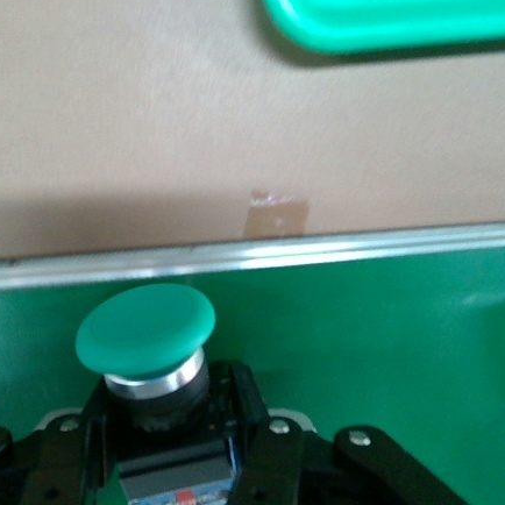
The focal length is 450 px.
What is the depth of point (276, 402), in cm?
17.5
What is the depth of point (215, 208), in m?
0.216
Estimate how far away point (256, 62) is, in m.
0.205
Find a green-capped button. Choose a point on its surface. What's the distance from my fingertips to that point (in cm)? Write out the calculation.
Where the fingertips would meet: pixel (182, 391), depth ≈ 16.4 cm
Green-capped button: pixel (143, 331), depth ≈ 12.6 cm
Ahead = object depth - fingertip depth = 12.6 - 16.4 = -3.8 cm
Right of the fingertips ≈ -0.8 cm
Down from the fingertips ≈ -3.1 cm
Distance = √(ahead² + right² + down²) = √((-3.8)² + (-0.8)² + (-3.1)²) = 5.0 cm
